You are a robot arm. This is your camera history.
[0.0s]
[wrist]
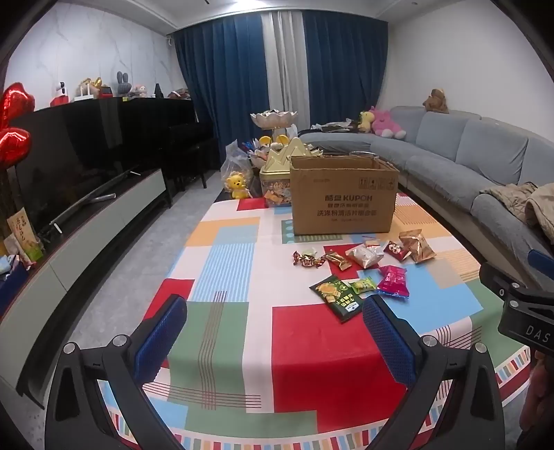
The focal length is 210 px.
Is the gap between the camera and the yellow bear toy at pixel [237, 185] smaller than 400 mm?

no

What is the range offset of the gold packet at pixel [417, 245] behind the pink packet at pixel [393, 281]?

60 mm

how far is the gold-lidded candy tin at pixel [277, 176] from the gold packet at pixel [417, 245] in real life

393 mm

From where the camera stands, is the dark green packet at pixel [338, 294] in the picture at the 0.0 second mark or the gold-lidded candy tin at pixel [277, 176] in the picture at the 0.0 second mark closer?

the dark green packet

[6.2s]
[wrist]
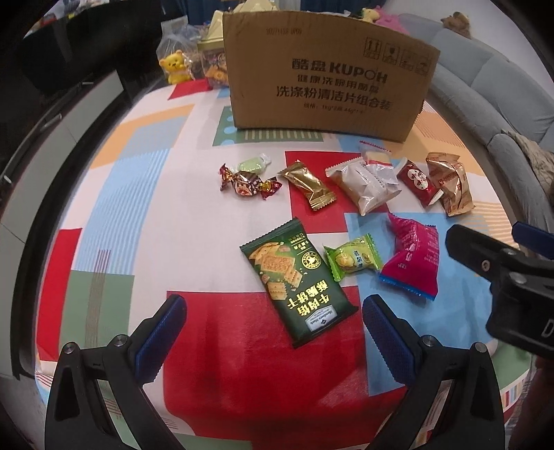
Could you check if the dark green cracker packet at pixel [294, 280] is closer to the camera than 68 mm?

no

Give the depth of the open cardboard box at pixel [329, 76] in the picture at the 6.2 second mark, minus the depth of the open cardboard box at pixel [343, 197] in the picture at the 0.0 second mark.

-246 mm

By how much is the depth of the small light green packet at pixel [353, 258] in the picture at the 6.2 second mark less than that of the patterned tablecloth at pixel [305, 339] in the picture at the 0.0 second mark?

111 mm

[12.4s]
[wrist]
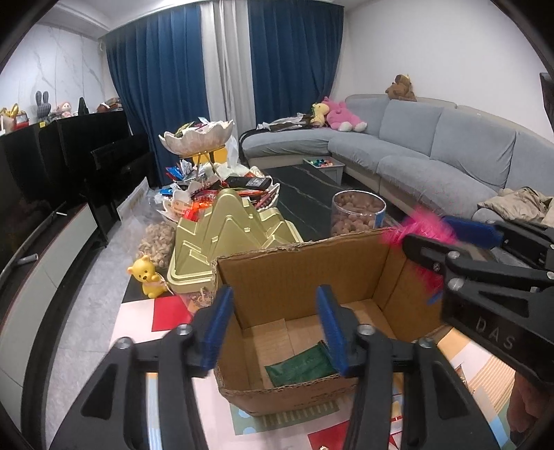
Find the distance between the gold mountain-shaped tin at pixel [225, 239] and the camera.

270 mm

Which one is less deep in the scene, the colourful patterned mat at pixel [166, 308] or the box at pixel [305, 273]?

the box

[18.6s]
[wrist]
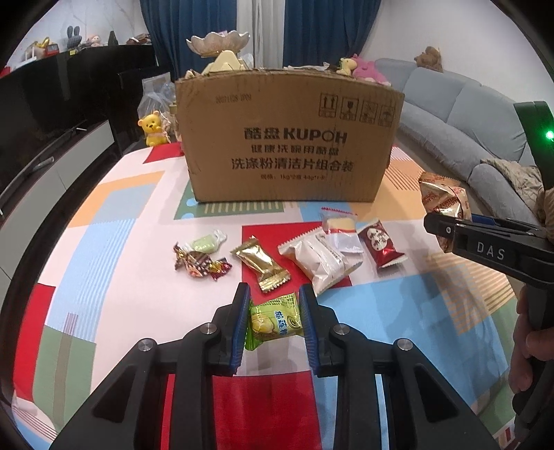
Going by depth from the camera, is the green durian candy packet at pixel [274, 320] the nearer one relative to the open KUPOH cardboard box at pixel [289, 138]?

yes

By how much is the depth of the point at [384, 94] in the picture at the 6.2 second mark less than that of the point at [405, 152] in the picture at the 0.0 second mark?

1168 mm

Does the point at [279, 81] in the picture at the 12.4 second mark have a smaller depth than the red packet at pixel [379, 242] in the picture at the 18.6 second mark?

no

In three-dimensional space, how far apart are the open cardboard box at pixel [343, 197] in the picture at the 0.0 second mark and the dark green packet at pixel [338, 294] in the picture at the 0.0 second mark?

203 mm

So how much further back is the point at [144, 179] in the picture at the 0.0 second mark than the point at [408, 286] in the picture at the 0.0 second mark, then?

1070 mm

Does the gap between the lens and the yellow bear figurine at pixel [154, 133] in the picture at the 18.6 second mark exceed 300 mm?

yes

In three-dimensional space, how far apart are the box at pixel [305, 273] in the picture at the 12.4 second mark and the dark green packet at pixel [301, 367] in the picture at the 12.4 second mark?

123 mm

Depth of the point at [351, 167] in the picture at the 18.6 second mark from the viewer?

220 mm

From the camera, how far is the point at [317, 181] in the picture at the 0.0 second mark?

401 mm

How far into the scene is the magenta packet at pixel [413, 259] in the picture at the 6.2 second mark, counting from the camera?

133 mm

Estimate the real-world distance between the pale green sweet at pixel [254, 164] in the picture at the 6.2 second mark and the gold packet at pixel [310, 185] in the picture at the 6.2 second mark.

59 mm

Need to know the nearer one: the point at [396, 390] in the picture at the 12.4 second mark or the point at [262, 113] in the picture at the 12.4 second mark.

the point at [396, 390] in the picture at the 12.4 second mark

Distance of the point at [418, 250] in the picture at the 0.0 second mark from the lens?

350 mm

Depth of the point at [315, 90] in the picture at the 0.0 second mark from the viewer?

2346 mm

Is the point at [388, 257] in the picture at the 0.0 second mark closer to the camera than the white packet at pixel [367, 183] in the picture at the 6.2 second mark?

no

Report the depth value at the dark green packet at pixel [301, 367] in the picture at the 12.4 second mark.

232 mm

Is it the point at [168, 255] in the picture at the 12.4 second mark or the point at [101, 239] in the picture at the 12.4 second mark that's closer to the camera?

the point at [168, 255] in the picture at the 12.4 second mark

